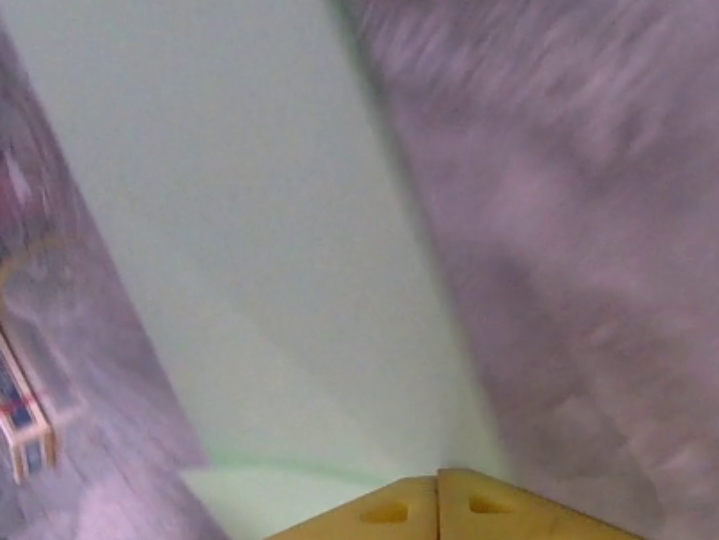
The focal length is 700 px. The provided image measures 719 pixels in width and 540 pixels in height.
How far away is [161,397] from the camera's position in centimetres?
19.1

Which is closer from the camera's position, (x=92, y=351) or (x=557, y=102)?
(x=557, y=102)

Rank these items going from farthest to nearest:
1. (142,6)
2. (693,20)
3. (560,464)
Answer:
(142,6)
(560,464)
(693,20)

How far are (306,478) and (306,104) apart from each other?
7.5 centimetres

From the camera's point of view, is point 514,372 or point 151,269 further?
point 151,269

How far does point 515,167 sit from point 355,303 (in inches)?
1.50

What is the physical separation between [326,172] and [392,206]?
1.3 cm

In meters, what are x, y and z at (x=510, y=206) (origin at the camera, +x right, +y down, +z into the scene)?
(0.015, -0.006, 0.068)

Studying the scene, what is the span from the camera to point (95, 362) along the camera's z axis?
239 mm

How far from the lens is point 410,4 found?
0.069 m

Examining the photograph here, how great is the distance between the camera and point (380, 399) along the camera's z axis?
101 mm

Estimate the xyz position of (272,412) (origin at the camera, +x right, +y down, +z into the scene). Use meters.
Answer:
(-0.016, 0.027, 0.134)

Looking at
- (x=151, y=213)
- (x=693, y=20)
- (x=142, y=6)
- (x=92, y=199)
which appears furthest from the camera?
(x=92, y=199)

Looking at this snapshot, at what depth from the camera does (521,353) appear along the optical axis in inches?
2.93

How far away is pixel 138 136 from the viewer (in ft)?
0.454

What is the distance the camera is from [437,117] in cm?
7.2

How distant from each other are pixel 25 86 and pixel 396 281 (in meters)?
0.145

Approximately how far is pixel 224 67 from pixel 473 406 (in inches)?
2.36

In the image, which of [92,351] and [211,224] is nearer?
[211,224]

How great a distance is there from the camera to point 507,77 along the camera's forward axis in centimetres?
6.3

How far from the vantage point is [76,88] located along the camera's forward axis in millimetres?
158

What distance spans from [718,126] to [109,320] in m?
0.184

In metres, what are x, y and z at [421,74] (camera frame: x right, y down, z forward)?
(0.006, -0.020, 0.072)
